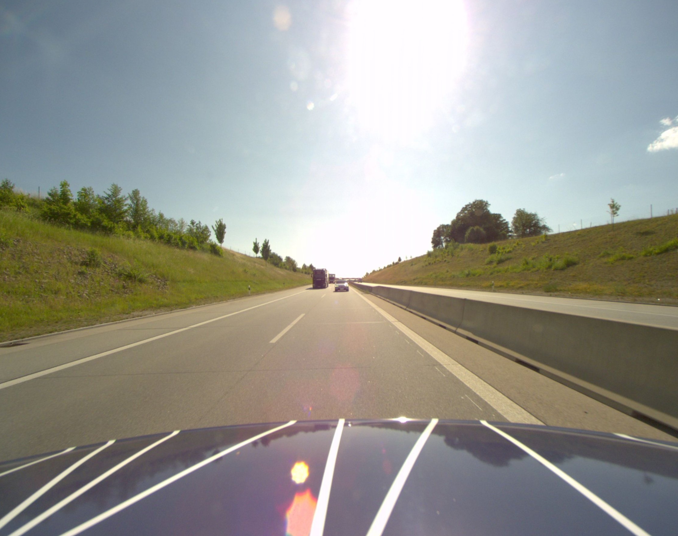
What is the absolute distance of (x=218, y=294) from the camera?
2504cm

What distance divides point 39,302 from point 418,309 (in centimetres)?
1592

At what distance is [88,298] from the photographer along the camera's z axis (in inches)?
546

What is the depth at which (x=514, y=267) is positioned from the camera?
36.6 metres

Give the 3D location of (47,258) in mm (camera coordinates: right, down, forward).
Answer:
(-16650, -484, 15990)

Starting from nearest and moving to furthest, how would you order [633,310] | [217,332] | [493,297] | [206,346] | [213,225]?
[206,346] → [217,332] → [633,310] → [493,297] → [213,225]

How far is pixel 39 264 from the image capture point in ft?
48.2

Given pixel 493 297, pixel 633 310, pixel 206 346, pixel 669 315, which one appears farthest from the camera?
pixel 493 297

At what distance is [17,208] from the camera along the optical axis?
66.3 feet

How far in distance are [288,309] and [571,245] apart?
3705 centimetres

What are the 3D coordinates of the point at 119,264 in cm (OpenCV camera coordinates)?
(-1679, -22, 2133)

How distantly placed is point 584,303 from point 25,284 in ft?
92.6

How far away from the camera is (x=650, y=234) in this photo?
25547 millimetres

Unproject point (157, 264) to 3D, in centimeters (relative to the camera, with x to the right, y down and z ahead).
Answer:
(-1592, -22, 2434)

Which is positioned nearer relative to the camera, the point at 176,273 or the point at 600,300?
the point at 600,300

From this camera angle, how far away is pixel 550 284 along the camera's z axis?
2430 cm

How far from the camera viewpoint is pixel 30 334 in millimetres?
9070

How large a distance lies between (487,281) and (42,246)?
4309cm

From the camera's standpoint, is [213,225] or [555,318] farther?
[213,225]

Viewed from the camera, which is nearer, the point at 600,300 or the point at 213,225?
the point at 600,300

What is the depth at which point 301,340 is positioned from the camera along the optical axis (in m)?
7.64

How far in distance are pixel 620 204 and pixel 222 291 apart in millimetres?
43597

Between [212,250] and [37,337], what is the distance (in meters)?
40.3
